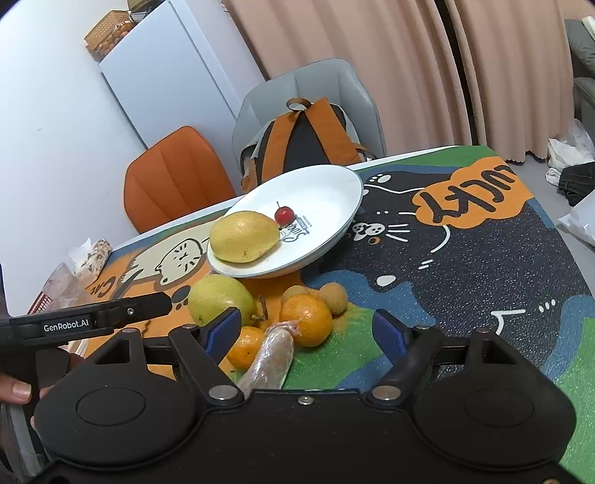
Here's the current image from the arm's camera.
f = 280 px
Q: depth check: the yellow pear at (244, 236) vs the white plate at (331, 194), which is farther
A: The white plate sits farther back.
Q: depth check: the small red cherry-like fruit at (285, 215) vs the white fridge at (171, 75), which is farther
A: The white fridge sits farther back.
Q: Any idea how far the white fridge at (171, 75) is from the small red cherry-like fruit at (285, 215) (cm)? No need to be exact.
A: 99 centimeters
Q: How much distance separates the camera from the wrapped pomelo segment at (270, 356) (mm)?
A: About 194 millimeters from the camera.
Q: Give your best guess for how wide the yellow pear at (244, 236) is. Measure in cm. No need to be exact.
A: I'd put it at 9 centimeters.
